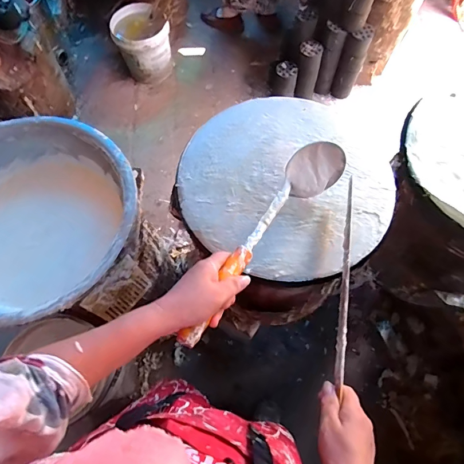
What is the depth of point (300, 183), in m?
0.47
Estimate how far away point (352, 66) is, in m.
1.54
